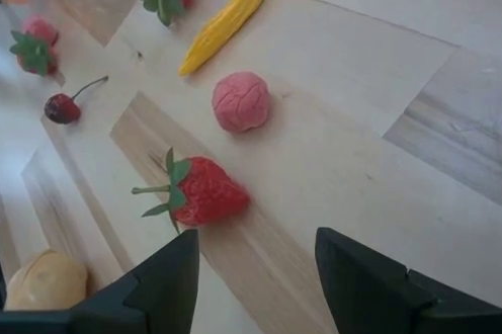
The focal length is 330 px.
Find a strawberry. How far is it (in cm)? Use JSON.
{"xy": [204, 192], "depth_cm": 13.9}
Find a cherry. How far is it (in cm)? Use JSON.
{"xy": [64, 106], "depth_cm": 24.7}
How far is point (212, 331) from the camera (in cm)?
14.5
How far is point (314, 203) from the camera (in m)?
0.137
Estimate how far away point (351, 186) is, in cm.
13.0
